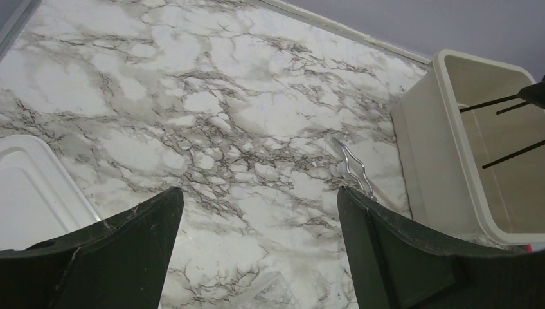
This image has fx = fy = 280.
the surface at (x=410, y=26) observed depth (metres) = 0.60
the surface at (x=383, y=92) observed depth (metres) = 0.56
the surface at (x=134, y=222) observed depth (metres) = 0.09
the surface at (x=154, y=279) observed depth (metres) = 0.11
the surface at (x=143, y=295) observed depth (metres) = 0.10
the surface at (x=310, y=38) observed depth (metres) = 0.55
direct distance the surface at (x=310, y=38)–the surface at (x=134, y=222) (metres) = 0.54
